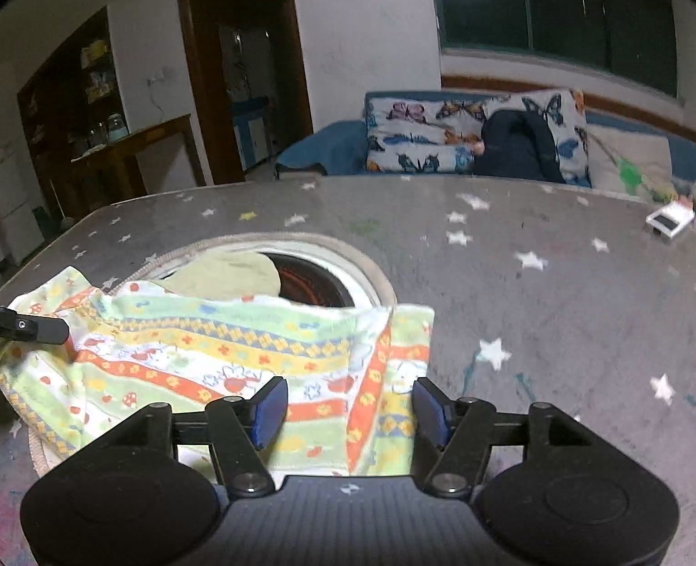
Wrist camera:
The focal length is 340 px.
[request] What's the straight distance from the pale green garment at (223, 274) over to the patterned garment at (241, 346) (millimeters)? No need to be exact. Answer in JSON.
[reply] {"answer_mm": 94}
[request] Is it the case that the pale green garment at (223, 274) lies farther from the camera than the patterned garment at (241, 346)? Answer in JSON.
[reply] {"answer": true}
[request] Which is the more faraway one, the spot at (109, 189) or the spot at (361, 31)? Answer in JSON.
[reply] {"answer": "spot at (109, 189)"}
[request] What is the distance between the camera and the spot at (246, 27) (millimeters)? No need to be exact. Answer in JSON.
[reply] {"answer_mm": 3044}
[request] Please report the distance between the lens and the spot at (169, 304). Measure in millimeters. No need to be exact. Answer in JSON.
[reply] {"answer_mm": 226}
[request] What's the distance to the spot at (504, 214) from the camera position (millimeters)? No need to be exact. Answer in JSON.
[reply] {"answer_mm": 340}
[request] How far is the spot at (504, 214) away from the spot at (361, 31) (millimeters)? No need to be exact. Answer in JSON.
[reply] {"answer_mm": 1810}
